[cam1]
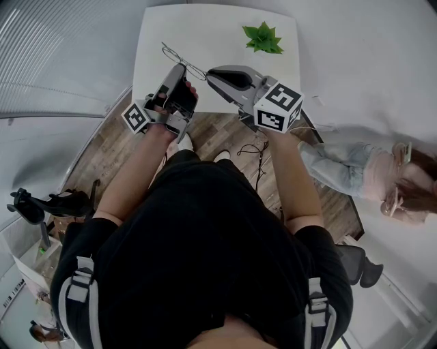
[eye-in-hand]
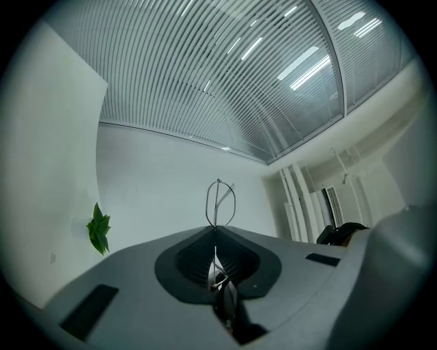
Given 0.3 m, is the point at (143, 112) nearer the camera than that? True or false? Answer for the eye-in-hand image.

false

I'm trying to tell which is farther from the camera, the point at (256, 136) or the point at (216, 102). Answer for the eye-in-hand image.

the point at (256, 136)

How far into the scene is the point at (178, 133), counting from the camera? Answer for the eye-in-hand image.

approximately 0.619 m

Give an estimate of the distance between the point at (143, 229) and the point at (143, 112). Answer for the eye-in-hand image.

approximately 0.689 m

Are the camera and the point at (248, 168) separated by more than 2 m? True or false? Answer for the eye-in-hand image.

false

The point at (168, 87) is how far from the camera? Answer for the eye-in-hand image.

approximately 0.360 m

